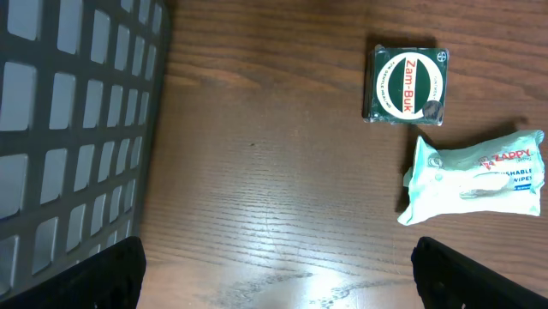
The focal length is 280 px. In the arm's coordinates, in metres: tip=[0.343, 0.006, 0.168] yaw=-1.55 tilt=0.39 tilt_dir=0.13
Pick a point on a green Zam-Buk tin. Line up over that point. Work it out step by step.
Green Zam-Buk tin: at (406, 71)
Spot straight below the gripper: (283, 177)
Offset right in the picture ≈ 0.103 m
Offset up in the picture ≈ 0.095 m
Picture right, in the arm's axes = (cos(yaw), sin(yaw)) = (cos(-1.55), sin(-1.55)) = (0.021, -1.000)
Picture up, in the arm's axes = (-sin(yaw), cos(yaw)) = (1.000, 0.021)
Move = offset right × picture right + offset up × picture up = 0.103 × (0.021, -1.000) + 0.095 × (1.000, 0.021) = (0.097, -0.101) m
Goal = tip + move = (0.343, 0.006) + (0.097, -0.101) = (0.440, -0.095) m
Length of the move = √(0.097² + (-0.101)²) = 0.140 m
Lined up to begin with (within 0.02 m)? 0.140 ≥ 0.02, so no
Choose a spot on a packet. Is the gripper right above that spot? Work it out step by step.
Packet: at (482, 177)
Spot straight below the gripper: (283, 177)
Offset right in the picture ≈ 0.164 m
Offset up in the picture ≈ 0.009 m
Picture right, in the arm's axes = (cos(yaw), sin(yaw)) = (cos(-1.55), sin(-1.55)) = (0.021, -1.000)
Picture up, in the arm's axes = (-sin(yaw), cos(yaw)) = (1.000, 0.021)
Move = offset right × picture right + offset up × picture up = 0.164 × (0.021, -1.000) + 0.009 × (1.000, 0.021) = (0.012, -0.164) m
Goal = tip + move = (0.343, 0.006) + (0.012, -0.164) = (0.355, -0.158) m
Length of the move = √(0.012² + (-0.164)²) = 0.164 m
Lined up (within 0.02 m)? 0.164 ≥ 0.02, so no
